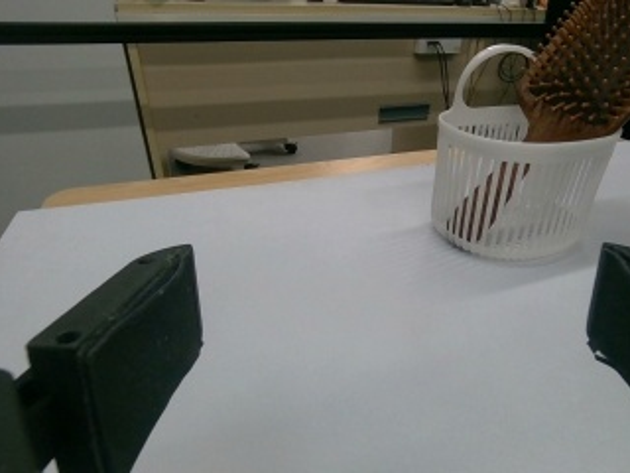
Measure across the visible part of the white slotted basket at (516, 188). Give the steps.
Physical size ≈ 12.4 cm
Opposite edges: (439, 127), (597, 189)
Size in the image = √((597 - 439)² + (189 - 127)²) = 170 px
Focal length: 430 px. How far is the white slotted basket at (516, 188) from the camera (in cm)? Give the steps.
Distance = focal length · physical size / size in the image = 430 · 12.4 / 170 = 31.4 cm
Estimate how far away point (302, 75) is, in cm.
140.6
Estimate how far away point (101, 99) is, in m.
1.201
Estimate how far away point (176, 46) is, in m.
1.226
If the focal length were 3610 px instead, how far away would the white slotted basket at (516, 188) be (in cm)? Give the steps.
Distance = focal length · physical size / size in the image = 3610 · 12.4 / 170 = 263.3 cm
